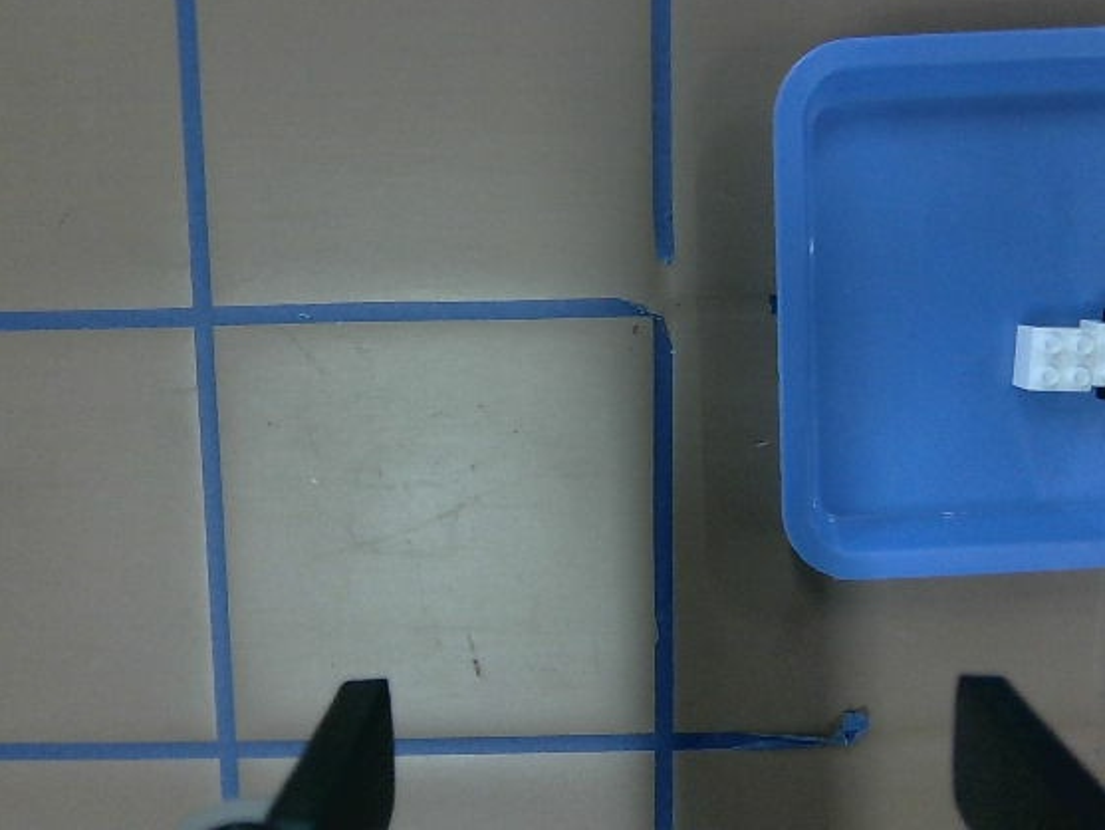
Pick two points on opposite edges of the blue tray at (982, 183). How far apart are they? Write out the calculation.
Actual size ≈ 26.3 cm
Opposite edges: (1004, 33), (1015, 571)
Apparent size = √((1015 - 1004)² + (571 - 33)²) = 538 px
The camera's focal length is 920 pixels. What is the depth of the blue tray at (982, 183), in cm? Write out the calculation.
Distance = focal length × actual size / apparent size = 920 × 26.3 / 538 = 45.0 cm
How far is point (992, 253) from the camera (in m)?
0.477
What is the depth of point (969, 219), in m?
0.475
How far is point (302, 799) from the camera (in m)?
0.111
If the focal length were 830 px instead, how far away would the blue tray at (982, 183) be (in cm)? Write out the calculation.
Distance = focal length × actual size / apparent size = 830 × 26.3 / 538 = 40.6 cm
